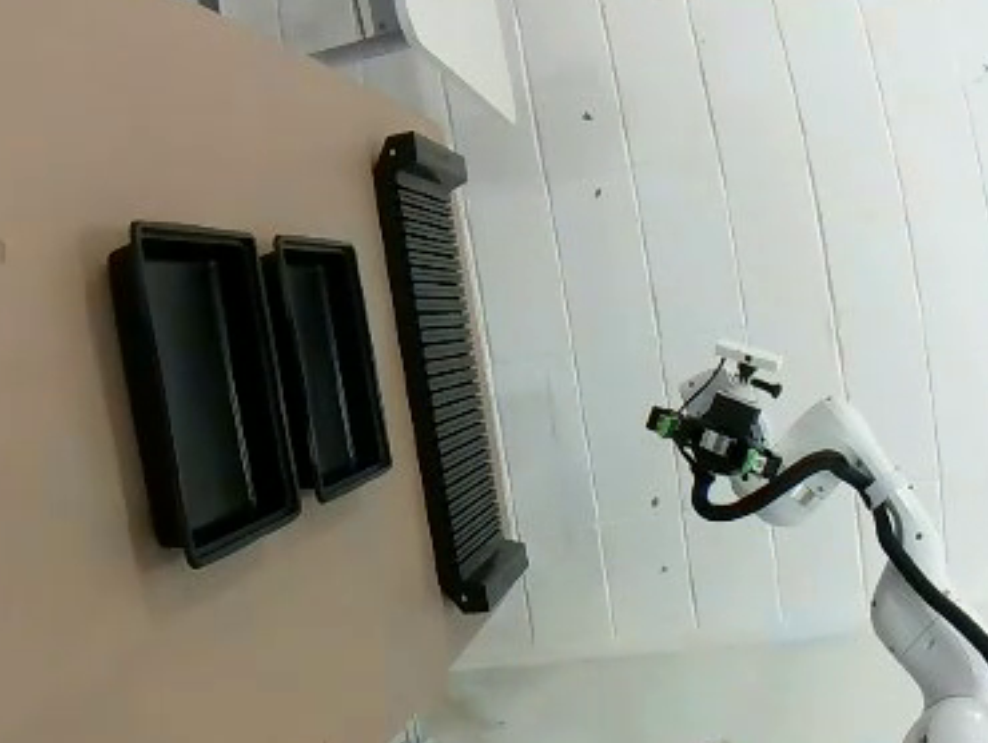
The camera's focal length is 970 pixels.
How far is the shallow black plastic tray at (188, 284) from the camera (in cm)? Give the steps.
Actual size ≈ 18.9 cm
Edges: (176, 226), (232, 548)
Size in pixels = √((232 - 176)² + (548 - 226)²) = 327 px
Distance = focal length · actual size / size in pixels = 970 · 18.9 / 327 = 56.1 cm
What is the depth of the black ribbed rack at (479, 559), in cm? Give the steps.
Actual size ≈ 47.6 cm
Edges: (413, 135), (488, 610)
Size in pixels = √((488 - 413)² + (610 - 135)²) = 481 px
Distance = focal length · actual size / size in pixels = 970 · 47.6 / 481 = 96.0 cm
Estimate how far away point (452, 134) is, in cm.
210.2
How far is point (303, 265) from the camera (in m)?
0.72
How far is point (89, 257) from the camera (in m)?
0.48
